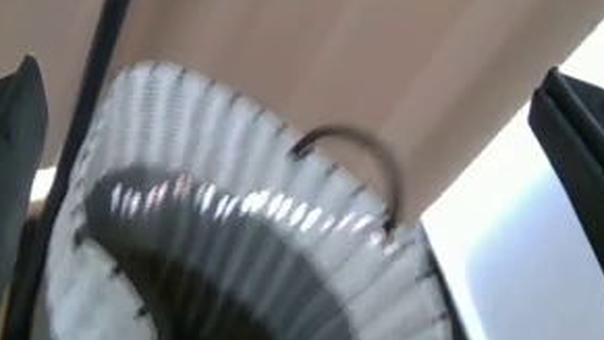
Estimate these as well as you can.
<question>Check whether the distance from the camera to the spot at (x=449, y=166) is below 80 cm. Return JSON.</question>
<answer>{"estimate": false}</answer>
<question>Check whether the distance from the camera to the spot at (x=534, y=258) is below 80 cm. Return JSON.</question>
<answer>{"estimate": false}</answer>
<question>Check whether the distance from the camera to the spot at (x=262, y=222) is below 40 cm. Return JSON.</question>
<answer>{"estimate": false}</answer>
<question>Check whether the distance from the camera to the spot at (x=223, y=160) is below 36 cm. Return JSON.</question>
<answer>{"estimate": false}</answer>
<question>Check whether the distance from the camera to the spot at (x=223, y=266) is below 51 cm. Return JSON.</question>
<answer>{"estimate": false}</answer>
